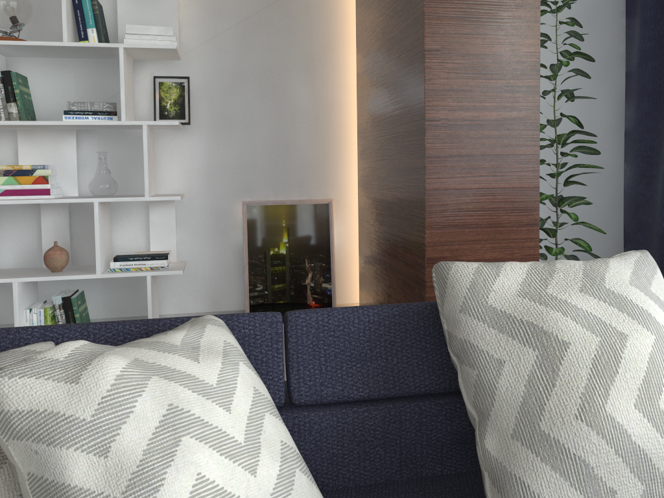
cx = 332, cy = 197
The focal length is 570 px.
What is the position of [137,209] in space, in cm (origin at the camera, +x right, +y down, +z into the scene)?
(-102, 6, 301)

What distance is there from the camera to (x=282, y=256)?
3.13 meters

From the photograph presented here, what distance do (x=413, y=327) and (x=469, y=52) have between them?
1.32 meters

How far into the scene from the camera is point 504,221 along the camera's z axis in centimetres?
214

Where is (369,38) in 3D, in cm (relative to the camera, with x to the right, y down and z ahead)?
(18, -77, 278)

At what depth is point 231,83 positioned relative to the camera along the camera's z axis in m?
3.07

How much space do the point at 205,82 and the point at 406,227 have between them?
143 centimetres

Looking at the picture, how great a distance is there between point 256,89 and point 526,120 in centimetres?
151

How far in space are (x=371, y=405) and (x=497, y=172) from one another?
1.31 meters

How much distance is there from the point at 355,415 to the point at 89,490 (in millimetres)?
495

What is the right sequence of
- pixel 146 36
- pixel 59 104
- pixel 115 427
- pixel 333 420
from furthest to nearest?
pixel 59 104 → pixel 146 36 → pixel 333 420 → pixel 115 427

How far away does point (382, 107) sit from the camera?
2.59 meters

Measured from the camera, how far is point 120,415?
687 millimetres

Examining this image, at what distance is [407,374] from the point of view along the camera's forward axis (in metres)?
1.06

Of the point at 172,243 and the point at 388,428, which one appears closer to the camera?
the point at 388,428

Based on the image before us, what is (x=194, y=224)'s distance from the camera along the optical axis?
10.1 feet

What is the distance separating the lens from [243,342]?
3.33 feet

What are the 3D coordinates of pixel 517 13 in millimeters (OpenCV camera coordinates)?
(682, -678, 2111)

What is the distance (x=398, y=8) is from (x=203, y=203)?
4.76 feet

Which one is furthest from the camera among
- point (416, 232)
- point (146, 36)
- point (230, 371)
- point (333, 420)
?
point (146, 36)

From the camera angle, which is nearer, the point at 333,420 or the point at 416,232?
the point at 333,420

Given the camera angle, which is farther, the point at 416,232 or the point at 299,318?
the point at 416,232

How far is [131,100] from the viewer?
9.49 ft
